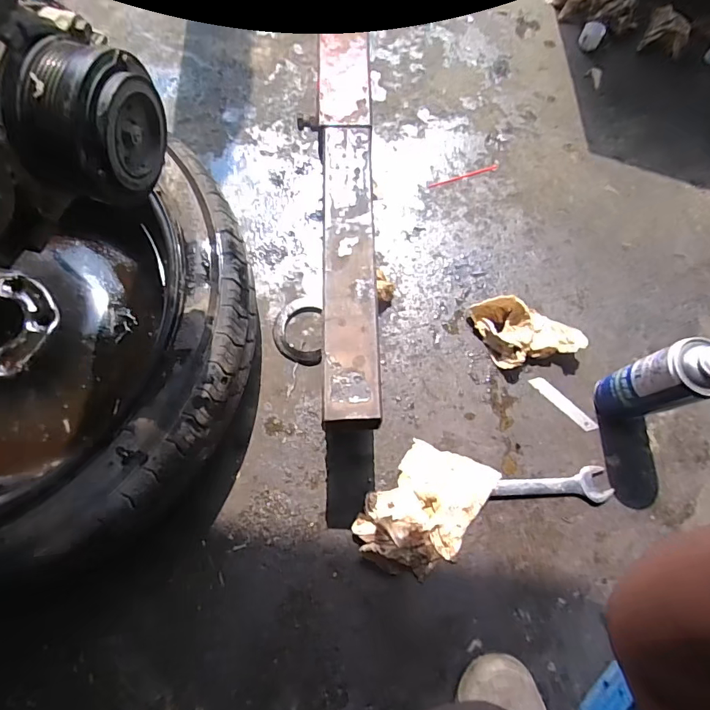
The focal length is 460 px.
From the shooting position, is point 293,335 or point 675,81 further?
point 675,81

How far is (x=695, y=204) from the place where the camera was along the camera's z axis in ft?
2.437

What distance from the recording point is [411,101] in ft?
2.562

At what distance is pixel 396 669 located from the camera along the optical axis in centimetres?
51.4

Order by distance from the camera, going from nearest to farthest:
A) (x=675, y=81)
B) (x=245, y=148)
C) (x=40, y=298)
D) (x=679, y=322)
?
(x=40, y=298) < (x=679, y=322) < (x=245, y=148) < (x=675, y=81)

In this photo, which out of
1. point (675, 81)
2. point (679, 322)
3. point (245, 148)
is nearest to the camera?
point (679, 322)

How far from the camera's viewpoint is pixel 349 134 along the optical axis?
0.569m

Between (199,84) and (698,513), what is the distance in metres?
0.991

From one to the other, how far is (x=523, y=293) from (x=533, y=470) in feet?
0.842

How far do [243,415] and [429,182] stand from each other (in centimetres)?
46.0

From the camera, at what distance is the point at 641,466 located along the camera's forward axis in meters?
0.602

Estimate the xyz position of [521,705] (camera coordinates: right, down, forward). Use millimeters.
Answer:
(174, 366, 476)

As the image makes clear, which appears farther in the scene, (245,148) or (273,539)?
(245,148)

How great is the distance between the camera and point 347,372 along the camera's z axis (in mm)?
461

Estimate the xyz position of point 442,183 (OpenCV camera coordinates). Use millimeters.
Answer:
(138, -272, 723)

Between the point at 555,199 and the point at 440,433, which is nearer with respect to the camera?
the point at 440,433

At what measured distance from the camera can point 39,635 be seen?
1.692 ft

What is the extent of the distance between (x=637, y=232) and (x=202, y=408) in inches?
26.99

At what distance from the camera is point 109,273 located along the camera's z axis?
0.648m

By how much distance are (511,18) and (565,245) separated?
19.79 inches

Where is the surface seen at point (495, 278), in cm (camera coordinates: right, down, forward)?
(20.9, -11.4, 67.7)

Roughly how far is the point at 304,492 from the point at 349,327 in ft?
0.748

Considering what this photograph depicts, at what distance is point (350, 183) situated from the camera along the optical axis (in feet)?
1.781
